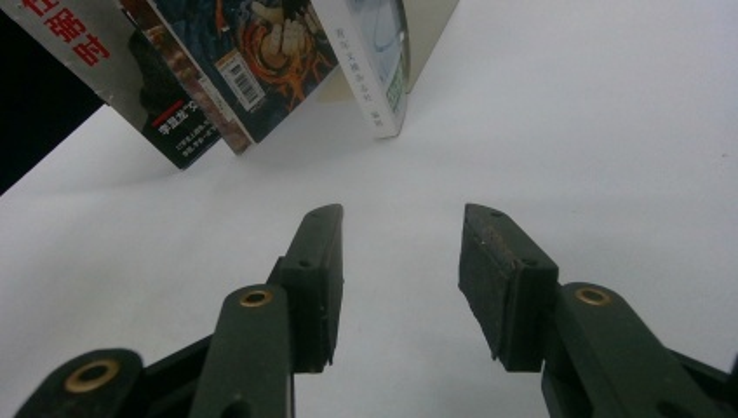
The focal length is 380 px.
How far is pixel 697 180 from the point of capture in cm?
14.7

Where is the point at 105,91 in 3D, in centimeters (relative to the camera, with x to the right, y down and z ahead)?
(-18.1, -8.2, 25.9)

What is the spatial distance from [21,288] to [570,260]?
1.225 ft

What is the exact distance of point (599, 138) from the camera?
0.177m

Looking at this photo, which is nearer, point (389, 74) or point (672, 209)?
point (672, 209)

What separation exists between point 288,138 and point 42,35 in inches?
6.14

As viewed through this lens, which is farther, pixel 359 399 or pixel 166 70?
pixel 166 70

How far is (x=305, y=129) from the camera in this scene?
11.04 inches

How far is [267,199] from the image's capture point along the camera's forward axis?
24.3 centimetres

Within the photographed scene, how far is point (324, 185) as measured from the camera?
9.09 inches

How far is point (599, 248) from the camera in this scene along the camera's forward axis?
0.144m

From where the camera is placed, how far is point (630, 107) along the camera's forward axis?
0.182 metres

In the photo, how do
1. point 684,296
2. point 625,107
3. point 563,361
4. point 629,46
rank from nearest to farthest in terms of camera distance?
point 563,361
point 684,296
point 625,107
point 629,46

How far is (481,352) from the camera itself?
0.447 feet

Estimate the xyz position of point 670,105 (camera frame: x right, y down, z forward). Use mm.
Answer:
(140, -49, 174)

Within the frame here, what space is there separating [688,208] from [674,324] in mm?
49

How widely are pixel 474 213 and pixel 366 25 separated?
5.66 inches

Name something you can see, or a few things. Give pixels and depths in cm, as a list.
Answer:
- books (261, 60): 27.4 cm
